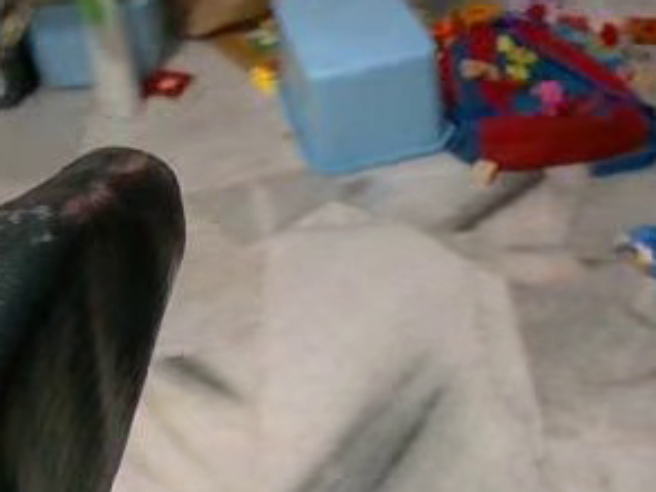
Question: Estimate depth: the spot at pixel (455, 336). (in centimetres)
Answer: Estimated at 113.0 cm.

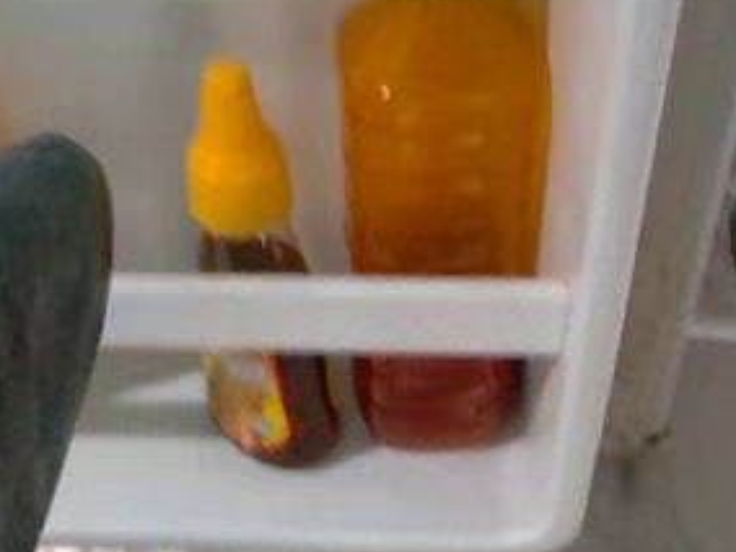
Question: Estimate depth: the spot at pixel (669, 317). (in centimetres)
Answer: Estimated at 38.9 cm.

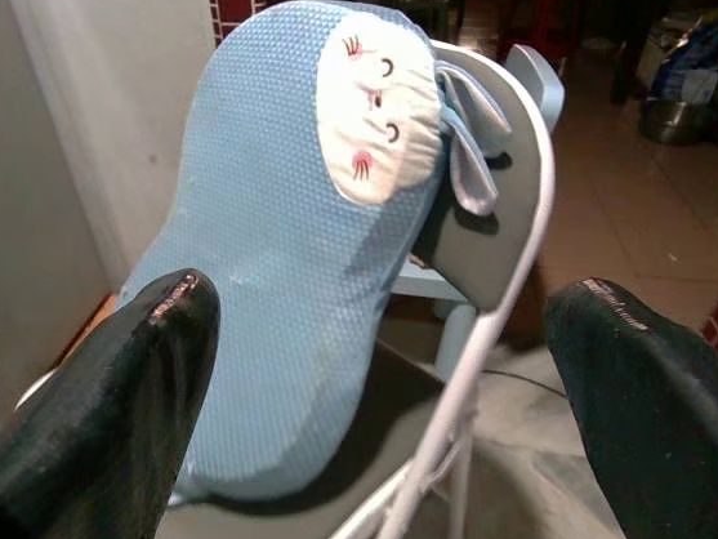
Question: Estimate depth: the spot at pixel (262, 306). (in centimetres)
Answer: Estimated at 46.4 cm.

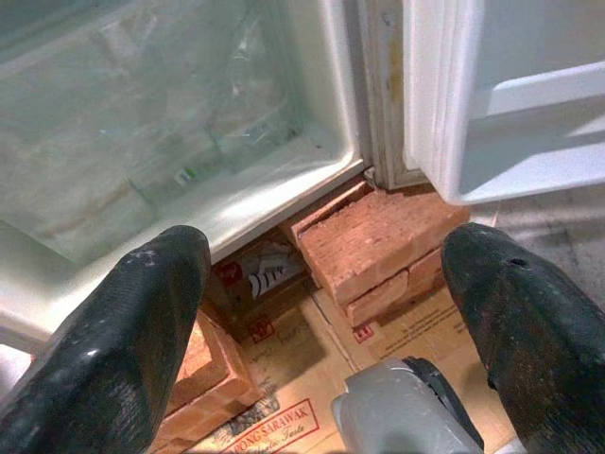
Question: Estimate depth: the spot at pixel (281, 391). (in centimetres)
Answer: Estimated at 58.9 cm.

